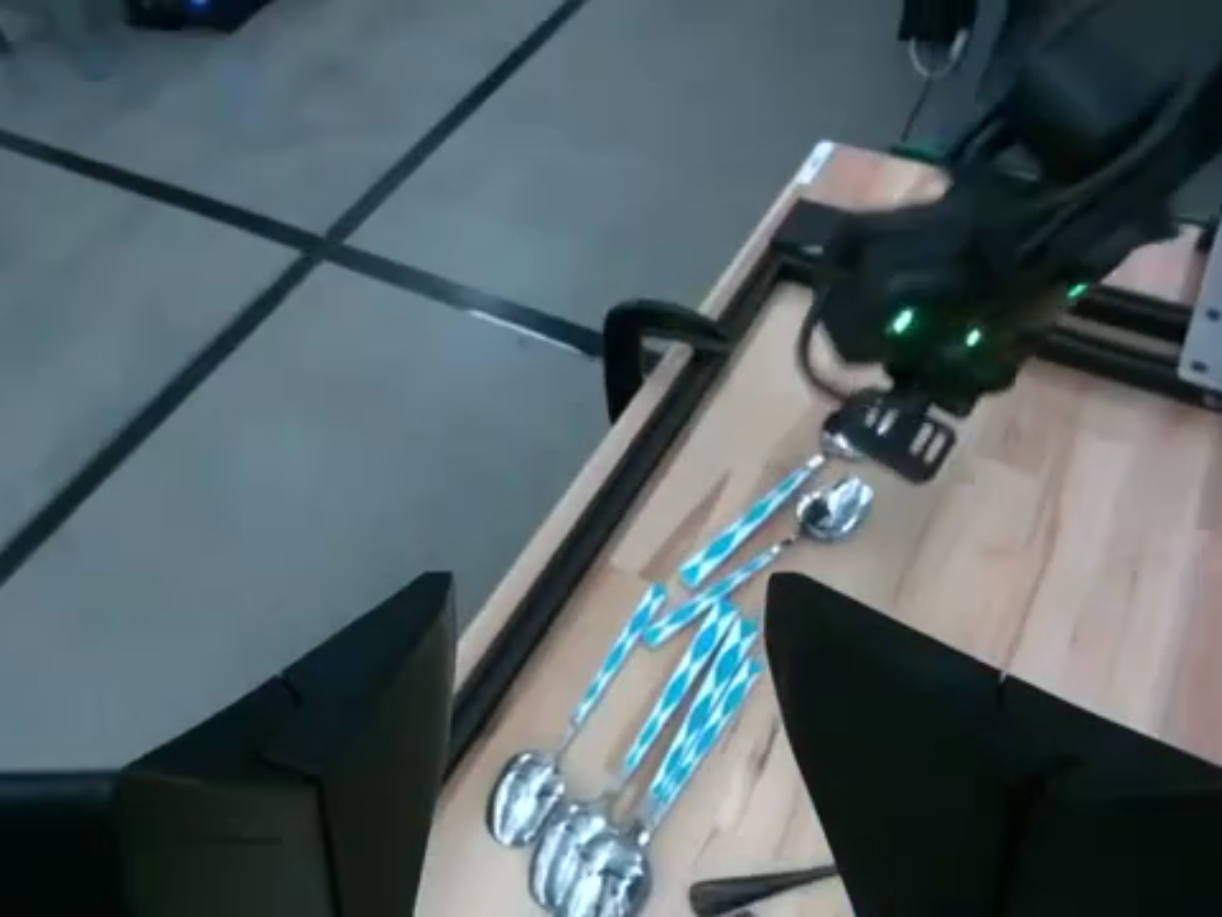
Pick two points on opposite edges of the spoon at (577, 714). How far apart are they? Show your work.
True size ≈ 17.8 cm
Endpoints: (496, 840), (661, 585)
Size in pixels = √((661 − 496)² + (840 − 585)²) = 304 px
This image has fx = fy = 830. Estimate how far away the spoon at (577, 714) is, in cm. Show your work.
Depth = focal length × true size / size in pixels = 830 × 17.8 / 304 = 48.6 cm
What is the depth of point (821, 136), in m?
2.14
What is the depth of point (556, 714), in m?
0.49
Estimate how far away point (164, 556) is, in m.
1.63
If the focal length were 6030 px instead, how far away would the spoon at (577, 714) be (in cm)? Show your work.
Depth = focal length × true size / size in pixels = 6030 × 17.8 / 304 = 353.1 cm
